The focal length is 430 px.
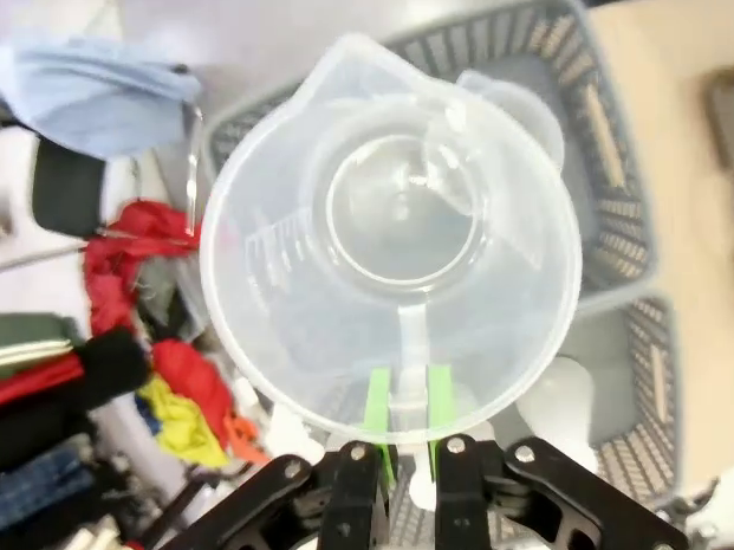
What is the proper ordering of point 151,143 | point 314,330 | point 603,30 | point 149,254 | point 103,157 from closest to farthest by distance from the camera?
point 314,330 → point 603,30 → point 103,157 → point 151,143 → point 149,254

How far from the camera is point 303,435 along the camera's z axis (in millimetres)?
1502

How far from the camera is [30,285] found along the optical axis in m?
1.78

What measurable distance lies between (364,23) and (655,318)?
4.136ft

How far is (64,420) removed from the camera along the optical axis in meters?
0.89

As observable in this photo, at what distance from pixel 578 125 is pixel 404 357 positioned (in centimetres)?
31.0

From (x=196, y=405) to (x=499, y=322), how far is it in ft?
4.82

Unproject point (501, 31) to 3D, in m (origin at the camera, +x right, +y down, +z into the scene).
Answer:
(0.103, -0.188, 0.284)

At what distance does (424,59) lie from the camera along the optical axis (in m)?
0.31

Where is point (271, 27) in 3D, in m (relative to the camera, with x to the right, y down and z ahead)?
(-0.330, -0.844, 1.279)

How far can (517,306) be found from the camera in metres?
0.13

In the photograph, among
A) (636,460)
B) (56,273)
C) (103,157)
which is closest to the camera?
(636,460)

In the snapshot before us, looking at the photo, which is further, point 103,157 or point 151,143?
point 151,143

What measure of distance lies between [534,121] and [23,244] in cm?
255.3

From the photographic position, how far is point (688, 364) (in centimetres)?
38.0

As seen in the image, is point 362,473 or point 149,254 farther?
point 149,254

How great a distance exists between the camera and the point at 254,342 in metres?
0.12

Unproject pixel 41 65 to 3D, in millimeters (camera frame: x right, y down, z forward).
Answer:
(-796, -511, 739)

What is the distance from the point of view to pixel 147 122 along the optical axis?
114.4 centimetres

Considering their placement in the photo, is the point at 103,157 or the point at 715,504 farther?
the point at 103,157

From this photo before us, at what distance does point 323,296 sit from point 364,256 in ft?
0.14

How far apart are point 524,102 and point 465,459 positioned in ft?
0.82

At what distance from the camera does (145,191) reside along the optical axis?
1525mm
